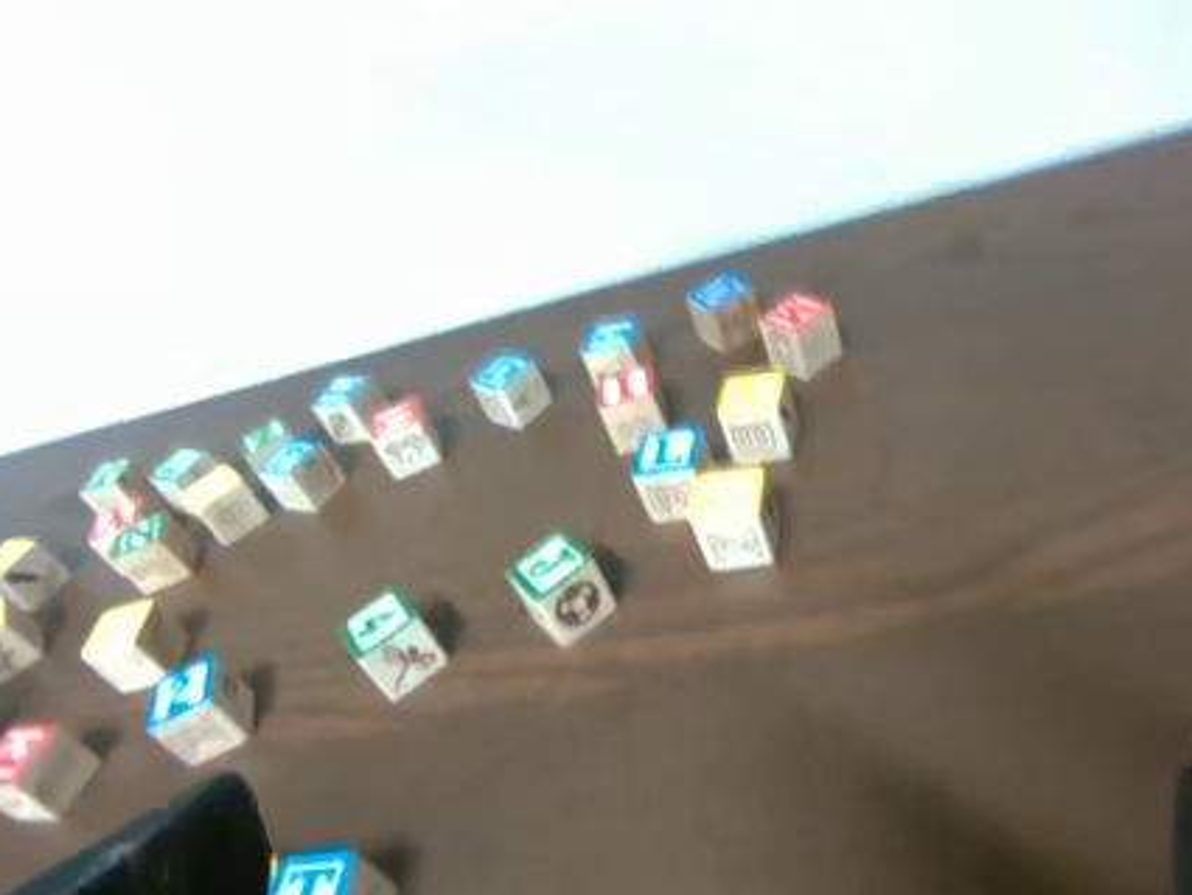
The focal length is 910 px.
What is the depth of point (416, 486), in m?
0.51
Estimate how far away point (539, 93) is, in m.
0.55
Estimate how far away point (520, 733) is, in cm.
35.7
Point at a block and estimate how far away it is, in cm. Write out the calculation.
Pixel: (559, 584)
Opposite edges: (536, 548), (591, 629)
Apparent size = √((591 - 536)² + (629 - 548)²) = 98 px
True size ≈ 4.1 cm
Depth = focal length · true size / apparent size = 910 · 4.1 / 98 = 38.1 cm
